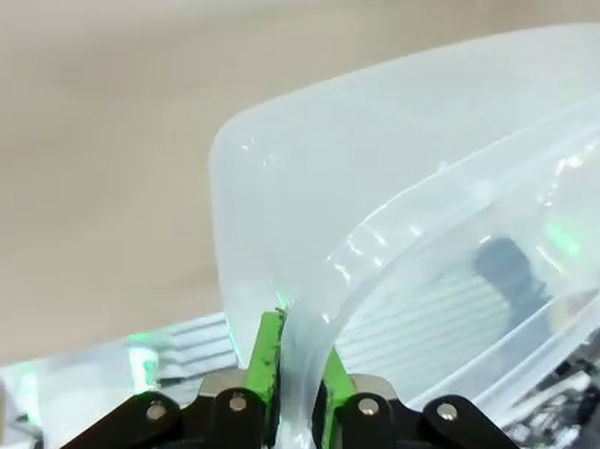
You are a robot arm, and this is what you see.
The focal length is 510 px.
Please tell me the depth of point x=77, y=3 as seen from the camera. Give it in centimeters.
=> Point x=77, y=3 sits about 31 cm away.
If I'm looking through this camera, how far away is point x=12, y=216? Give it in centimeters.
=> I'd estimate 36 cm.
Camera-to-point x=41, y=258 range? Give it in centimeters.
=> Estimated at 39 cm.
Find the distance between point x=169, y=340 and the camera. Give it in centimeters.
=> Point x=169, y=340 sits about 66 cm away.
